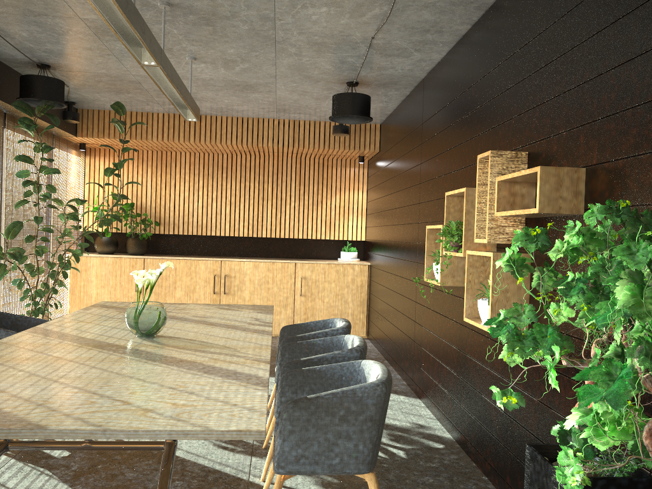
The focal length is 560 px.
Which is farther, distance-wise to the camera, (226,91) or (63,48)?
(226,91)

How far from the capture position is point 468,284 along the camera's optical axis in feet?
12.9

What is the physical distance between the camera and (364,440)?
303cm

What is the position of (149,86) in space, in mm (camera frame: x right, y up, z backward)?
(-2200, 1977, -7057)

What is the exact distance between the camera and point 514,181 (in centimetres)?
338

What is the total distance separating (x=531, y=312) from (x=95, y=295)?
27.8 ft

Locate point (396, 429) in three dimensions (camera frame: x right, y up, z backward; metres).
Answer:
(0.63, -1.65, -5.02)

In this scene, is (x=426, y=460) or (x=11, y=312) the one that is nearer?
(x=426, y=460)

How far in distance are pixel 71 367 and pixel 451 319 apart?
3.14 metres

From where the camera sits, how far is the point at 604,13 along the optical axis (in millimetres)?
2755

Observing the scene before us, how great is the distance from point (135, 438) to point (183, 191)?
7989mm

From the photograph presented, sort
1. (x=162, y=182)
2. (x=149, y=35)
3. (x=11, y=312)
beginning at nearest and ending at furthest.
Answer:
(x=149, y=35) → (x=11, y=312) → (x=162, y=182)

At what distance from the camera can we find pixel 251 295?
9.32 meters

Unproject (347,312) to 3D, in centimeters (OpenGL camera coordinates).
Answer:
(36, -115, -946)

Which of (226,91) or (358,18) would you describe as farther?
(226,91)

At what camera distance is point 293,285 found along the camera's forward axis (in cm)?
937

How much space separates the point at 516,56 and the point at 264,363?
2598 mm

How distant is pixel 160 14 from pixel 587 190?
366 cm

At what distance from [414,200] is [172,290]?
4.62 metres

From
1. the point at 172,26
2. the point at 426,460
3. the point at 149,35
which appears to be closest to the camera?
the point at 149,35

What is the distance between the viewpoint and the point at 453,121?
202 inches

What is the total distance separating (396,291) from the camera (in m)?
7.34

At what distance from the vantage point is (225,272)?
928 cm
